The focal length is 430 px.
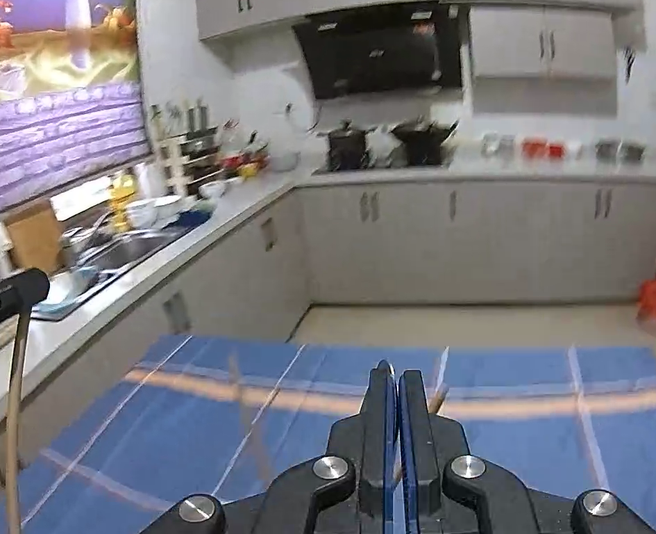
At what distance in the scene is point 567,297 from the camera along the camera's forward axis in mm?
2029

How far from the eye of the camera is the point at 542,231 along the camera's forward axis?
1.934 meters

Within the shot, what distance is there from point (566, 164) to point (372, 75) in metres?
1.190

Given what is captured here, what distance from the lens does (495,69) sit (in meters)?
1.935

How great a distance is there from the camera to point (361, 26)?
2.065 metres

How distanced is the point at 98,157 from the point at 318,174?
3.816 feet

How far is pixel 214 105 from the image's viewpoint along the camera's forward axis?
97.22 inches

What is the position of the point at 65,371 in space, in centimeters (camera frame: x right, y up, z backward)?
(-62.2, -23.6, -84.1)

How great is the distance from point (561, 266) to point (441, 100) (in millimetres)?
1188

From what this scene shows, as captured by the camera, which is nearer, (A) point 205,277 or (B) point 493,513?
(B) point 493,513

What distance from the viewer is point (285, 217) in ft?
6.946

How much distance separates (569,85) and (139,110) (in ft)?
7.664

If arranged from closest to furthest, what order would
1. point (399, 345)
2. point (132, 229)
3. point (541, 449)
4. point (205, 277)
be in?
point (541, 449) → point (205, 277) → point (132, 229) → point (399, 345)

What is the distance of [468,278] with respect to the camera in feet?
7.067

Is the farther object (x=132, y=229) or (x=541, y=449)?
(x=132, y=229)

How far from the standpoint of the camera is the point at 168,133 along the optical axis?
6.717 ft

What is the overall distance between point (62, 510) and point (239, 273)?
1.327 meters

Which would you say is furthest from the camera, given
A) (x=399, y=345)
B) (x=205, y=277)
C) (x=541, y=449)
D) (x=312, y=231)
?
(x=312, y=231)

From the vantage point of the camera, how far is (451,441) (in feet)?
0.289

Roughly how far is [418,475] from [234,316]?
160.1cm

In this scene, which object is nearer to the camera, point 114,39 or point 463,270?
point 114,39

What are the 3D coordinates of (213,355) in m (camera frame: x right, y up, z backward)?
(-0.188, -0.141, -0.666)

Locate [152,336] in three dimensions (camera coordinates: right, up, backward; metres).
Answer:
(-0.519, -0.197, -1.167)
